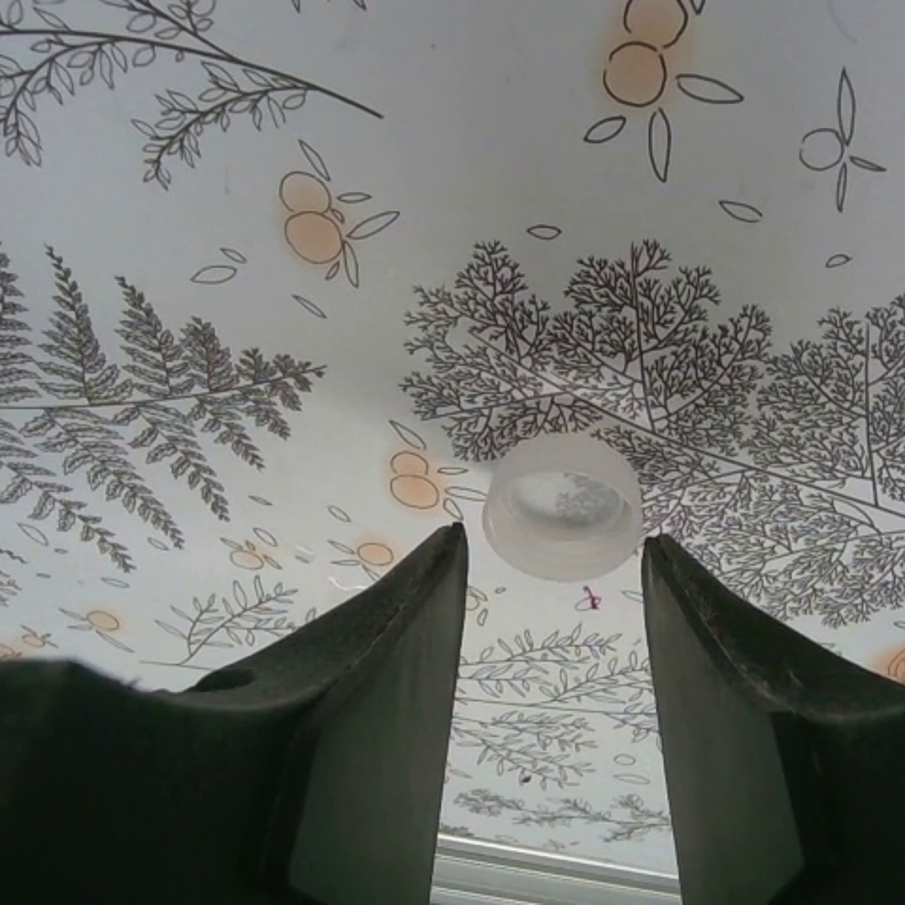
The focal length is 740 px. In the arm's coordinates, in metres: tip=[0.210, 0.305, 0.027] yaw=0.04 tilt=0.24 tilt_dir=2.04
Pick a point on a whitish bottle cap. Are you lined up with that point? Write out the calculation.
Whitish bottle cap: at (564, 498)
Going straight down, the gripper lands at: (561, 494)
Offset right in the picture ≈ 0.001 m
Offset up in the picture ≈ -0.001 m
Picture right, in the arm's axes = (cos(yaw), sin(yaw)) = (cos(0.04), sin(0.04)) = (0.999, 0.040)
Picture up, in the arm's axes = (-sin(yaw), cos(yaw)) = (-0.040, 0.999)
Move = offset right × picture right + offset up × picture up = 0.001 × (0.999, 0.040) + (-0.001) × (-0.040, 0.999) = (0.001, -0.001) m
Target = tip + move = (0.210, 0.305) + (0.001, -0.001) = (0.211, 0.304) m
Distance to move = √(0.001² + (-0.001)²) = 0.001 m
Lined up (within 0.02 m)? 0.001 < 0.02, so yes
